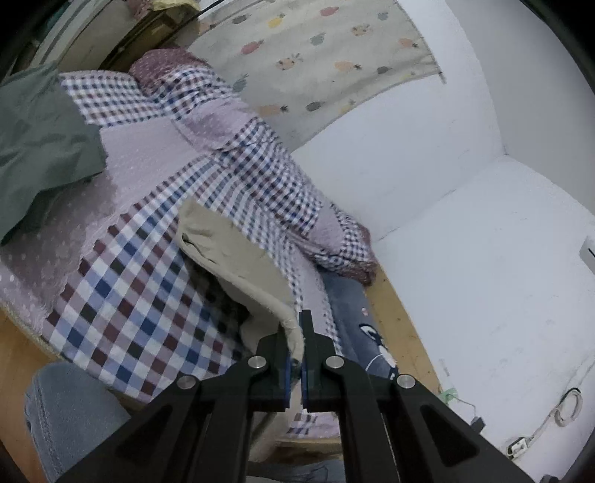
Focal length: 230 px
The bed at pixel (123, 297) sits 29.0 centimetres from the camera.
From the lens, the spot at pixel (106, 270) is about 27.8 centimetres away.
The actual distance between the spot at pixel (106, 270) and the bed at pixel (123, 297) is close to 5.3 centimetres.
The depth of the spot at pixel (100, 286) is 25.9 centimetres.
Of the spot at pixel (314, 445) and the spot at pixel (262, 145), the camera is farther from the spot at pixel (262, 145).
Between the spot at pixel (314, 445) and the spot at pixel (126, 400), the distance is 65.3 centimetres.
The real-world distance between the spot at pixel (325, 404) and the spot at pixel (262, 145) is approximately 112.1 centimetres.
